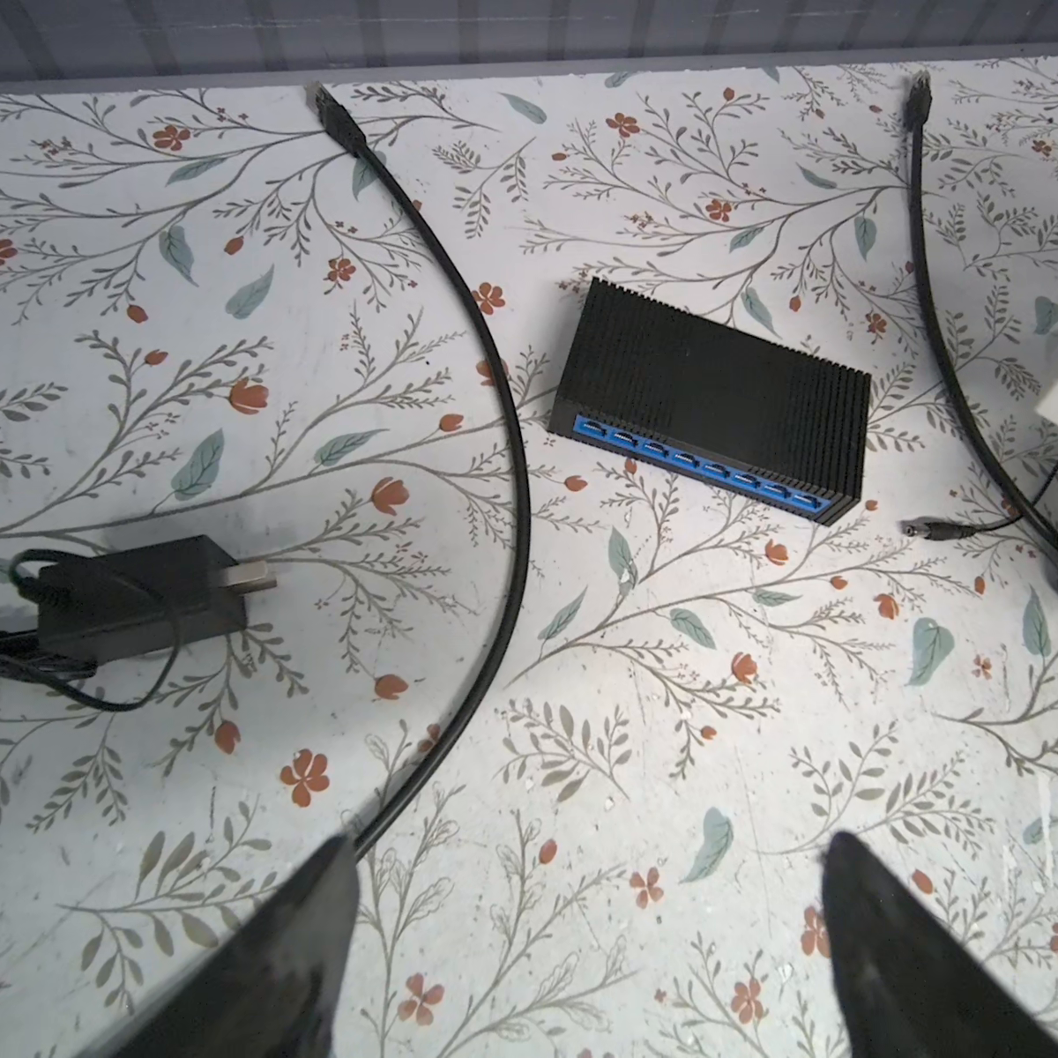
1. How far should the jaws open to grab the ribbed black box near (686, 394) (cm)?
6.9 cm.
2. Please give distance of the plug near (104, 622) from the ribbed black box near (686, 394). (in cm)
22.7 cm.
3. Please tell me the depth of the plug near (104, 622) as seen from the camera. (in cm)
18.8 cm.
